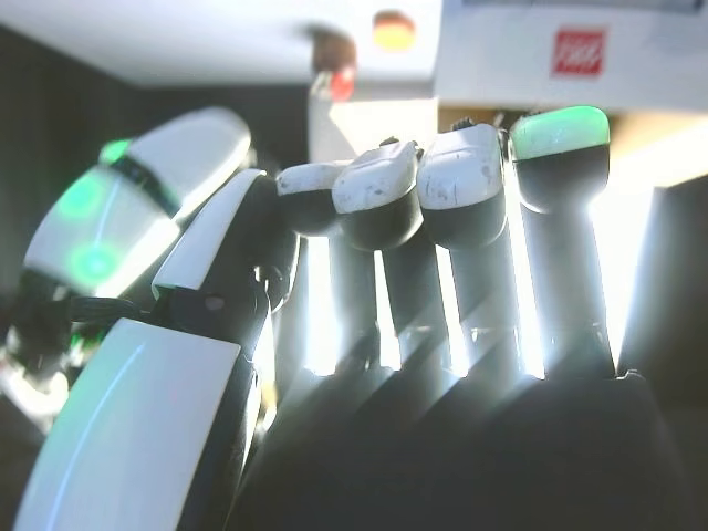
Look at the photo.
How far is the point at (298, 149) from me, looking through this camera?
0.658 meters or so.
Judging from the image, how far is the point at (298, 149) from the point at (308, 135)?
0.035 meters or so.
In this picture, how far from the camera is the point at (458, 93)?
It's about 0.186 meters away.
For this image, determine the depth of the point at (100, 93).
Around 0.624 meters.
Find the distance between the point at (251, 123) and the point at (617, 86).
About 0.647 meters apart.
